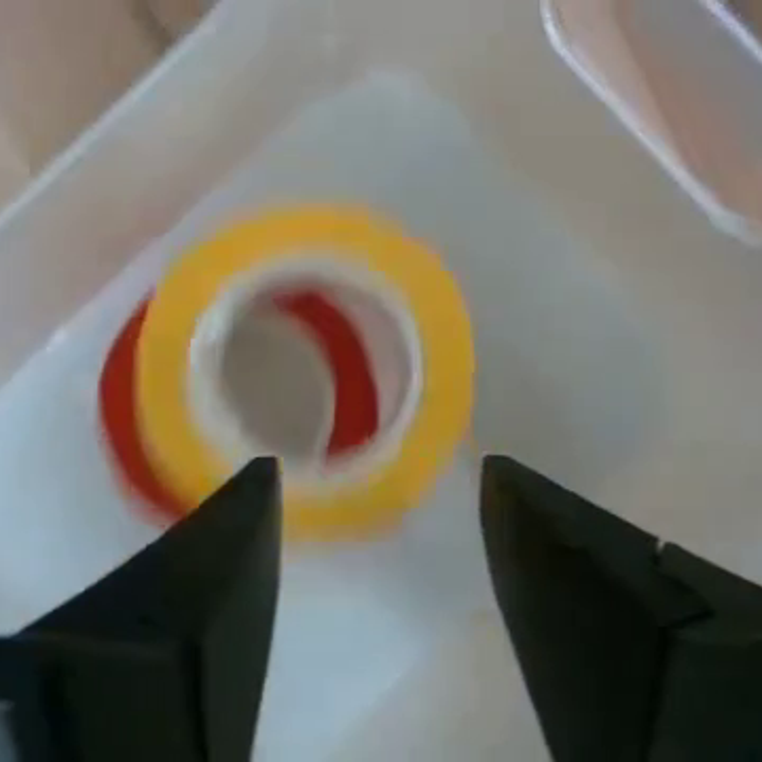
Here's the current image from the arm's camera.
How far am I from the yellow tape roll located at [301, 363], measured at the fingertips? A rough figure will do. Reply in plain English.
Around 3 inches, I'd say.
